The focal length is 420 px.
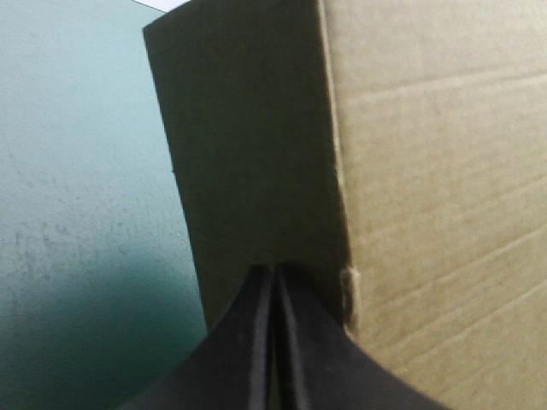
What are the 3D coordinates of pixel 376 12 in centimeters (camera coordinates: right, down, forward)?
(2.4, -3.9, 9.5)

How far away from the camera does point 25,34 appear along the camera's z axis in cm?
42.3

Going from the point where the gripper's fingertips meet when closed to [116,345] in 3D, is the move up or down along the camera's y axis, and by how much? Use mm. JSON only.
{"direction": "down", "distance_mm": 93}

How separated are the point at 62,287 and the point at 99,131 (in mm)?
166

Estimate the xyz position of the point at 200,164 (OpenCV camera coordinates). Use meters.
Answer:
(-0.025, -0.007, 0.148)

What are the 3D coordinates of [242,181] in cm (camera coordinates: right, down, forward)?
(-0.9, -0.1, 12.9)

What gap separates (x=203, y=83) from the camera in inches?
5.22

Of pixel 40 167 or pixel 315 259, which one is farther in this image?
pixel 40 167

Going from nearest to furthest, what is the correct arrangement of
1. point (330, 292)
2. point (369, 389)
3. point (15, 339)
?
point (369, 389) → point (330, 292) → point (15, 339)

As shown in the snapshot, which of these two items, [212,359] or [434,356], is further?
[434,356]

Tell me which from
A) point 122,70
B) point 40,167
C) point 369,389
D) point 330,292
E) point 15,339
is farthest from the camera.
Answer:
point 122,70

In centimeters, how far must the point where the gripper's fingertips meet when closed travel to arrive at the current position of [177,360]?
27.4

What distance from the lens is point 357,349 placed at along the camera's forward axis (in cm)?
7.5

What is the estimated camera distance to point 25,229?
328 mm

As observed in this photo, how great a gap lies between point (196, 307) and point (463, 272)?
31.2cm

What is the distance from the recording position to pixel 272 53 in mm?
103

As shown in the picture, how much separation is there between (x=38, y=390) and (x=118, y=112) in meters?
0.274

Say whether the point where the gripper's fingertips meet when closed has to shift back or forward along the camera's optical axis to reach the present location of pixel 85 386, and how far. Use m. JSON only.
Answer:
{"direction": "forward", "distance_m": 0.181}

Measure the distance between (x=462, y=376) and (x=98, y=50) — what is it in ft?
1.576

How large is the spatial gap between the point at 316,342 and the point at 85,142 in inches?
15.09

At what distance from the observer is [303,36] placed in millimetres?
94

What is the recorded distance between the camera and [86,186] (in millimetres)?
383

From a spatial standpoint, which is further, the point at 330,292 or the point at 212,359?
the point at 330,292

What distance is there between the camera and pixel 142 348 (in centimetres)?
34.1

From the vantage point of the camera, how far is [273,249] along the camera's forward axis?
0.405 feet

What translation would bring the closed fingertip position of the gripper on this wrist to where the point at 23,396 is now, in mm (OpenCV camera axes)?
(-160, 106, 154)

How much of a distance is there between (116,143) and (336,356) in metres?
0.401
